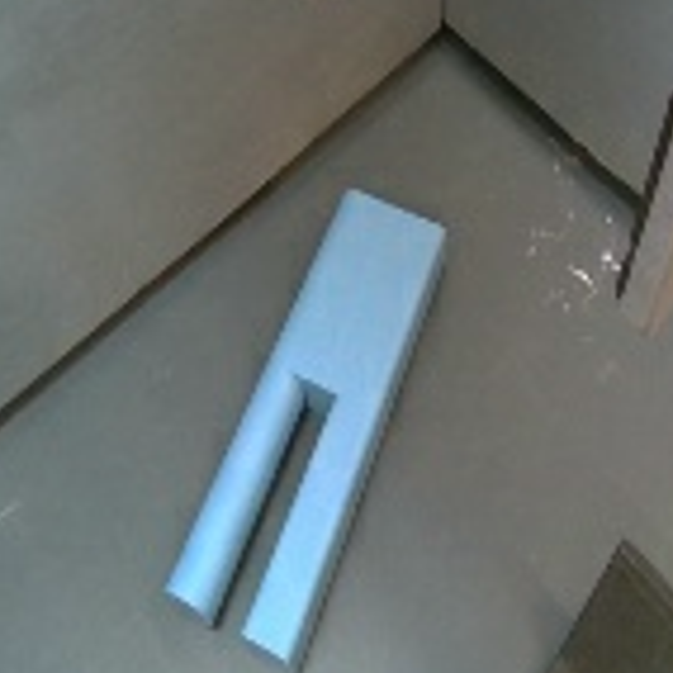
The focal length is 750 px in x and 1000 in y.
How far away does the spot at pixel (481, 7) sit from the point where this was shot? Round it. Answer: Maybe 38 centimetres.
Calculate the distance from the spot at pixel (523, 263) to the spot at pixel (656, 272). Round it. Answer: Looks like 22 centimetres.
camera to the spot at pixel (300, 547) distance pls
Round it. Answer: Around 28 centimetres.
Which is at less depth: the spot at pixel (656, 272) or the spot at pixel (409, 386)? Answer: the spot at pixel (656, 272)
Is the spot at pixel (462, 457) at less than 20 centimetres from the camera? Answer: No.
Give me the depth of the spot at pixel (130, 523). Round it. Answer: I'd say 31 centimetres.
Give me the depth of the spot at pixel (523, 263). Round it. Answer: The spot at pixel (523, 263) sits about 34 centimetres away.
